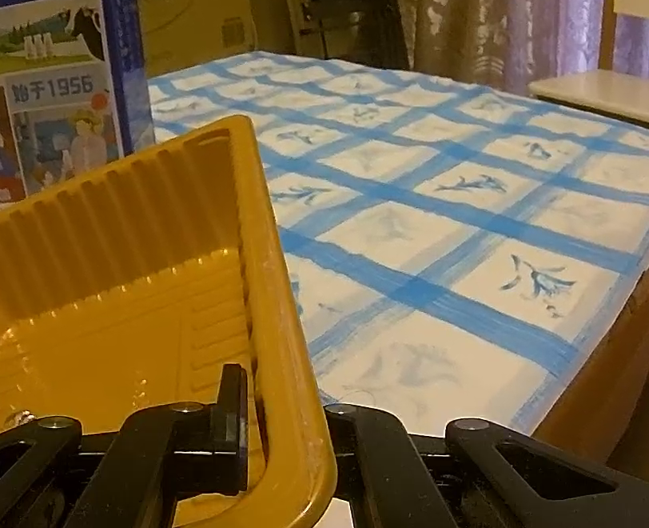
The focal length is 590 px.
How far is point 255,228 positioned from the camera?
0.614 feet

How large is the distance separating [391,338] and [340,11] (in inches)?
61.35

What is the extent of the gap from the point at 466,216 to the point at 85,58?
326 mm

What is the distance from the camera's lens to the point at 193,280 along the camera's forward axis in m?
0.303

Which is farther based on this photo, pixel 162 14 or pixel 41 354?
pixel 162 14

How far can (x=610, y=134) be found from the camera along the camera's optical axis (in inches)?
23.76

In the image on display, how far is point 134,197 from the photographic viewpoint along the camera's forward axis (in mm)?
301

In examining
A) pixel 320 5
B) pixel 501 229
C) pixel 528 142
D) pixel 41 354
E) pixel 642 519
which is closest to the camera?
pixel 642 519

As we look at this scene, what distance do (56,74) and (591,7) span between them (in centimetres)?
137.0

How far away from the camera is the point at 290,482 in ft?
0.311

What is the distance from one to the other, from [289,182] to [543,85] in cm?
78.8

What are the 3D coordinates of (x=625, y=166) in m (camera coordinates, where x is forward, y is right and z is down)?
(0.520, 0.292, -0.090)

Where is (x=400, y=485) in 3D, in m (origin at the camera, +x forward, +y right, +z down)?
(0.075, 0.010, 0.029)

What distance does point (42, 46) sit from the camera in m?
0.426

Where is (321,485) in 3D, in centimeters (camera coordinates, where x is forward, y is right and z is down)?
(9.3, 0.0, 3.6)

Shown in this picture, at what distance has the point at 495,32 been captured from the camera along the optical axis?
1.593 metres

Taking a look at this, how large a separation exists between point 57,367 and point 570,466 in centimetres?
25.4

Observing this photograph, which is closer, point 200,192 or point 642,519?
point 642,519

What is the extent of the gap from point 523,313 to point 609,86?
3.325 feet

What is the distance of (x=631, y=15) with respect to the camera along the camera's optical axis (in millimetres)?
1193

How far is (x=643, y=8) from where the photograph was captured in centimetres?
116.4

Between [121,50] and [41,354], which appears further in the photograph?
[121,50]

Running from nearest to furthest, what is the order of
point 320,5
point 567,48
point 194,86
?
1. point 194,86
2. point 567,48
3. point 320,5
